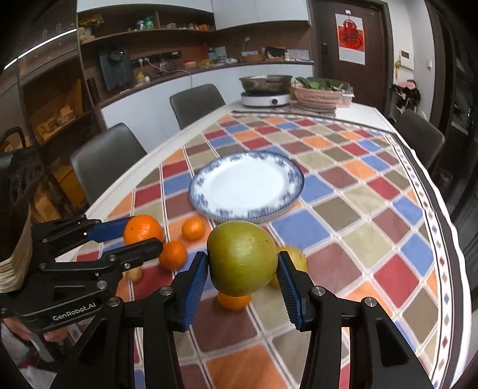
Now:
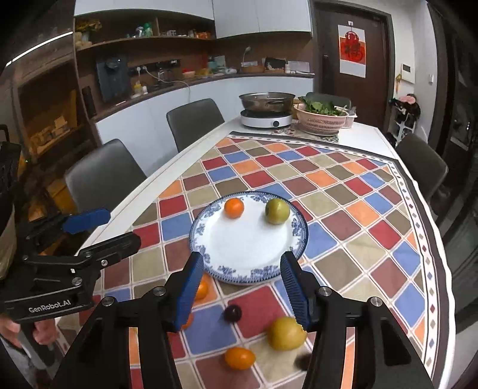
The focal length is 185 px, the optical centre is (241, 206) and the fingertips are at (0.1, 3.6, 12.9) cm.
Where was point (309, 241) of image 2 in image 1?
[306, 187]
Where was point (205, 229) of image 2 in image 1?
[204, 181]
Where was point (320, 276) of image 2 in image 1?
[318, 217]
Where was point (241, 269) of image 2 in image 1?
[237, 209]
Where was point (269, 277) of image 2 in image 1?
[266, 214]
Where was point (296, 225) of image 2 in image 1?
[292, 174]
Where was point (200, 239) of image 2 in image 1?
[199, 189]
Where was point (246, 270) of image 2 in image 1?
[243, 209]
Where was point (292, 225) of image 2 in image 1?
[289, 174]
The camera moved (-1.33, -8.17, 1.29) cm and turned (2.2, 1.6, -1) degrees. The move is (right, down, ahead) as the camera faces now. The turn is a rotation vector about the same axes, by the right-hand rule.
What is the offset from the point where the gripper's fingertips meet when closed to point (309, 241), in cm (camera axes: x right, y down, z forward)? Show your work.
Same point in image 1: (306, 187)
Lens distortion: small
With the camera's turn undone = (306, 187) rotated by (-2.2, -1.6, 1) degrees = (300, 195)
Parallax in y = 195 - 241 = -46 px
Pixels from centre = 195 - 206 = -11 px
Depth = (focal length · move down - pixels from centre · move ahead) / parallax = (185 · (-8.17) - (-11) · 1.29) / (-46) = (-1511.45 - (-14.19)) / (-46) = -1497.26 / (-46) = 32.5 cm
Right of the camera ≈ 12.8 cm
Down from the camera ≈ 6.5 cm
From the fingertips = (right, down, depth) - fingertips = (12.8, 6.5, 32.5) - (0.1, 3.6, 12.9) = (12.7, 2.9, 19.6) cm
Would the fingertips close on that exact spot? no
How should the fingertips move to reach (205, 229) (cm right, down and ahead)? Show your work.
Same point in image 1: (204, 181)
Lens distortion: small
With the camera's turn undone = (204, 181) rotated by (-2.2, -1.6, 1) degrees = (199, 187)
Parallax in y = 187 - 229 = -42 px
Pixels from centre = 187 - 206 = -19 px
Depth = (focal length · move down - pixels from centre · move ahead) / parallax = (185 · (-8.17) - (-19) · 1.29) / (-42) = (-1511.45 - (-24.51)) / (-42) = -1486.94 / (-42) = 35.4 cm
Right of the camera ≈ -7.2 cm
Down from the camera ≈ 4.5 cm
From the fingertips = (right, down, depth) - fingertips = (-7.2, 4.5, 35.4) - (0.1, 3.6, 12.9) = (-7.3, 0.9, 22.5) cm
Would the fingertips close on that exact spot? no
